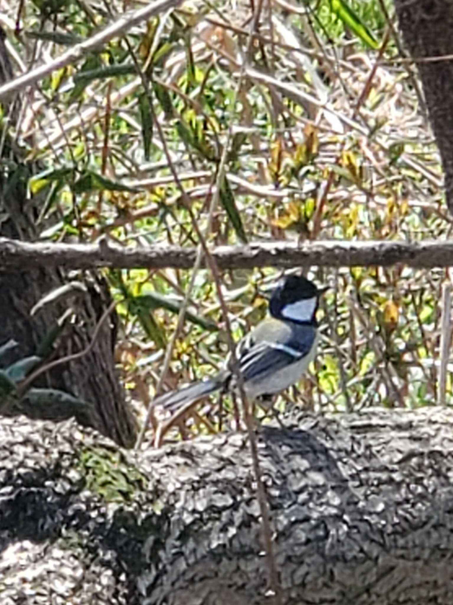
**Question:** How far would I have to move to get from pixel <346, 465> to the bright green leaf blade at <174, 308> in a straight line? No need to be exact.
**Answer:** Best guess: 1 ft.

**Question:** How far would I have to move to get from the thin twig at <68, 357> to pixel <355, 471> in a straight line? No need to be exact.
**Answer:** Best guess: 1 ft.

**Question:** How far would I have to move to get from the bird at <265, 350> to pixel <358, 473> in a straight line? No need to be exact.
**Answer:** Best guess: 1 ft.

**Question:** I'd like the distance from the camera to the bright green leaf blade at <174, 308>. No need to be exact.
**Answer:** The depth is 5 ft.

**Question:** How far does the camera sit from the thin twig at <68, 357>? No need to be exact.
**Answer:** The thin twig at <68, 357> sits about 4 ft away.

